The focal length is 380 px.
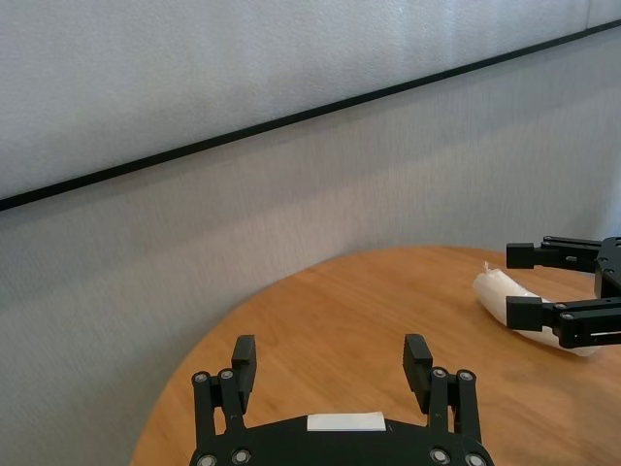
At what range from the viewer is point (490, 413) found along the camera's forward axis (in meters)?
0.357

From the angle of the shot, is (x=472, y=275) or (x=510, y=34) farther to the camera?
(x=510, y=34)

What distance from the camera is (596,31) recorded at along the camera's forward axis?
0.696 m

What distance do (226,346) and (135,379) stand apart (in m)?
0.176

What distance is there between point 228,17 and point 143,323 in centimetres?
41.2

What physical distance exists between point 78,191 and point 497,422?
1.651 feet

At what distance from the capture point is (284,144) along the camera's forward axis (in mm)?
531

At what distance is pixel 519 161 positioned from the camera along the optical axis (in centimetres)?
76.4

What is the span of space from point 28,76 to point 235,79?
20.6 centimetres

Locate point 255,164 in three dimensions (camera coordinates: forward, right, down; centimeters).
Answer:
(52.3, -6.9, -9.9)

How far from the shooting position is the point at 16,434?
1.698 feet

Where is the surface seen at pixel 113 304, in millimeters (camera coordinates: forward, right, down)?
(508, -259, 90)

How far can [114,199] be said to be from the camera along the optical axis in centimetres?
45.9

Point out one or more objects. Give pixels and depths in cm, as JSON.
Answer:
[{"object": "black rail", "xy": [292, 120], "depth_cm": 49.2}]

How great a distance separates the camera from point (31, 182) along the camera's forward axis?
39.9 cm

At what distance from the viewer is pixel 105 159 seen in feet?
1.386

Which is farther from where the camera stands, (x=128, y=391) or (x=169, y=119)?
(x=128, y=391)

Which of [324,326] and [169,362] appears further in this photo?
[169,362]
